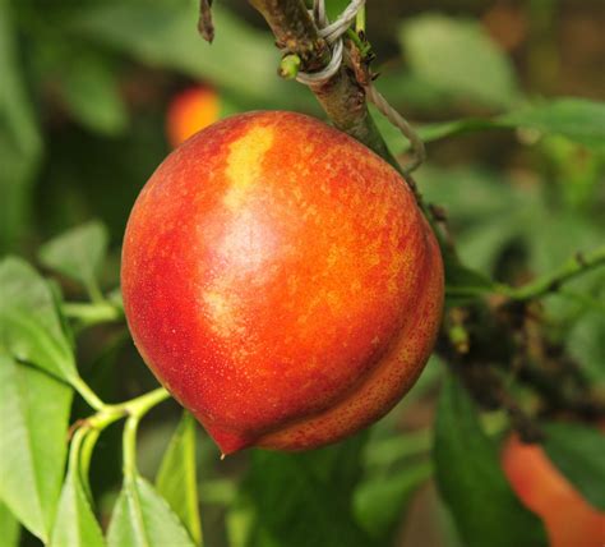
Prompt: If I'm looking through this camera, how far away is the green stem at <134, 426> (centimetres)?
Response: 35.9cm

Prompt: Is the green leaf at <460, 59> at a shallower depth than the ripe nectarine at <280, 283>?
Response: no

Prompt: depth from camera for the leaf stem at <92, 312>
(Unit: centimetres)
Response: 41.3cm

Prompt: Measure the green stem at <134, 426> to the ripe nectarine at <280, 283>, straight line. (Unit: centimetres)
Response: 6.3cm

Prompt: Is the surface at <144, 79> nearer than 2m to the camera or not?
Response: yes

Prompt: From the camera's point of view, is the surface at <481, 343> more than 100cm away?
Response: no

